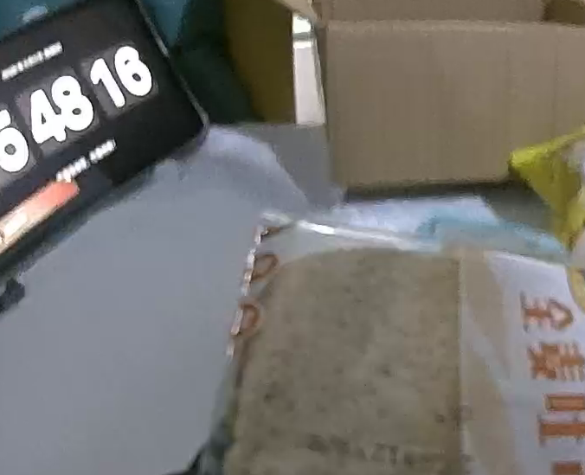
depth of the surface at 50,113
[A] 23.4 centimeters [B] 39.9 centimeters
B
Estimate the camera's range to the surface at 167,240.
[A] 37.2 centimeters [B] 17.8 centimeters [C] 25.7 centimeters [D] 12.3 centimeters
A
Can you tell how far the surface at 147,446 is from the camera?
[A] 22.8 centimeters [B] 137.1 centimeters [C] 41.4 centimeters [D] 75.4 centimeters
A
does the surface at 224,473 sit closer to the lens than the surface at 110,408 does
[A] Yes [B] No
A
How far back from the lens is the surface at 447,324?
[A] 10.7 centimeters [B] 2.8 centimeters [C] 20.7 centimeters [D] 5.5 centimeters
A
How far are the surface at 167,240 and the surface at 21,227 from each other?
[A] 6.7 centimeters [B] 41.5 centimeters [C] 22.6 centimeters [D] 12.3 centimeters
D
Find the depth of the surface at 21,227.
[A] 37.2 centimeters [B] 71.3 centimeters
A
